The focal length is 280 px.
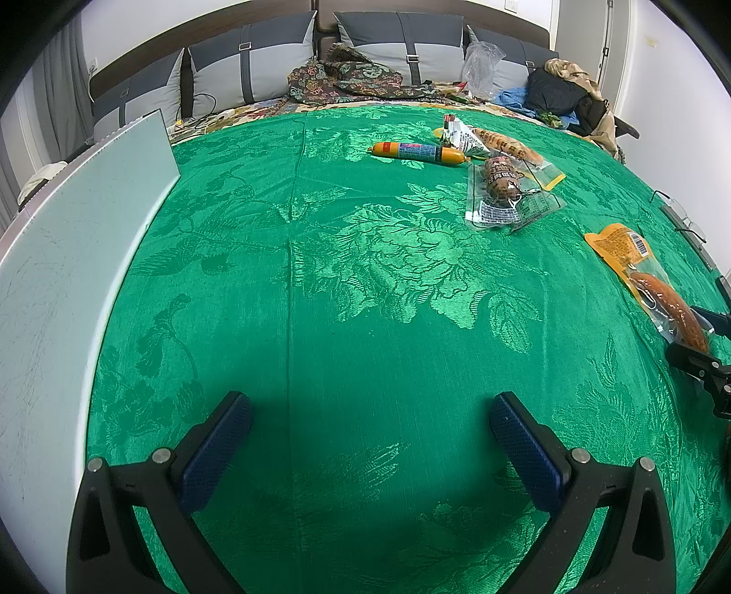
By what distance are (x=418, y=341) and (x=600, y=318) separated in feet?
0.404

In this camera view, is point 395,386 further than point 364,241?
No

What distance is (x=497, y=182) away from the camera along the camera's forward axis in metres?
0.187

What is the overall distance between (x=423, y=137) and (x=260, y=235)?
0.792 feet

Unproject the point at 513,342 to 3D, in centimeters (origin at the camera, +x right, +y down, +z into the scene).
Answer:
(7.2, 1.4, 12.6)

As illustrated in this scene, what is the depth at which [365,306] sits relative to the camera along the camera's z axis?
0.457 ft

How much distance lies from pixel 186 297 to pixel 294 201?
107mm

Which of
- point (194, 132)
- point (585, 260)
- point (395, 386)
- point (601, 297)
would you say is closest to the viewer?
point (395, 386)

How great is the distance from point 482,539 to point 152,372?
0.563 feet

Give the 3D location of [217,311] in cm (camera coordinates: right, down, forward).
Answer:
(-8.2, -0.1, 13.7)

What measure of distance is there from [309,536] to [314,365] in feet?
0.239

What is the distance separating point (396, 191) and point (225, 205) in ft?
0.463

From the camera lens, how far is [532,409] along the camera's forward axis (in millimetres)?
104

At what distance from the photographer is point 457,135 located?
23.2 centimetres

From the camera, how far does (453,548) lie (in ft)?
0.240

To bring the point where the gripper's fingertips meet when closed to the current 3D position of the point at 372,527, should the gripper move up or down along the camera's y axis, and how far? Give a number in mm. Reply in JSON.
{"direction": "down", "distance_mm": 43}

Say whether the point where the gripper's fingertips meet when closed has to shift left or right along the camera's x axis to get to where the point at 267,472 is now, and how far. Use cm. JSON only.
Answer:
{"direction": "left", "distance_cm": 3.9}

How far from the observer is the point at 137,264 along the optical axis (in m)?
0.163

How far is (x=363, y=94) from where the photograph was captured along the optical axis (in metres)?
0.705

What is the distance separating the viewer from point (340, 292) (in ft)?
0.473

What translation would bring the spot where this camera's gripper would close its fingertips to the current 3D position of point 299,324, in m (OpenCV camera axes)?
(-0.033, -0.030, 0.002)

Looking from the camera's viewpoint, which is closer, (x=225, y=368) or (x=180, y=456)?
(x=180, y=456)

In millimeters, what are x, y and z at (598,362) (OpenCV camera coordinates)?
(127, 27, 115)

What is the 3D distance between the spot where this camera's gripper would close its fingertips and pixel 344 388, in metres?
0.019

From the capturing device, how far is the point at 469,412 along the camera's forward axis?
106 millimetres

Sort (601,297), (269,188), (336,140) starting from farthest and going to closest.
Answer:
(336,140)
(269,188)
(601,297)

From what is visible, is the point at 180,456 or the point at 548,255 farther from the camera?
the point at 548,255
